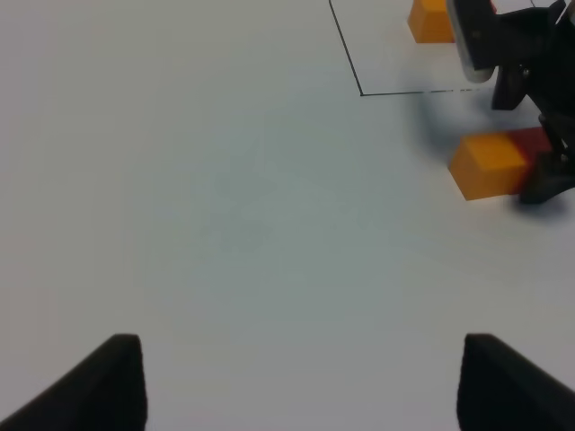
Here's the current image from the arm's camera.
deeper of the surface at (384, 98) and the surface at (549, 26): the surface at (384, 98)
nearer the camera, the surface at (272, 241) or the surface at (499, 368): the surface at (499, 368)
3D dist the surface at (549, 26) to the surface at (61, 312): 39.5 cm
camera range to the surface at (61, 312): 38.3 cm
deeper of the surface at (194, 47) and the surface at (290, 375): the surface at (194, 47)
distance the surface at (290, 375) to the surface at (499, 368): 27.8 cm
